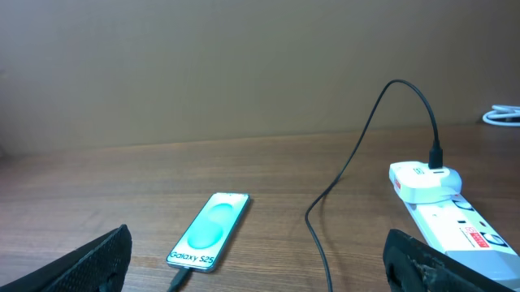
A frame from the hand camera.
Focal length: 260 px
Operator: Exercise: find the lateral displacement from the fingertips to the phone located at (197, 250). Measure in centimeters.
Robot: left 7.8
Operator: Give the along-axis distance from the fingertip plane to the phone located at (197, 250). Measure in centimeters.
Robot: 17.9
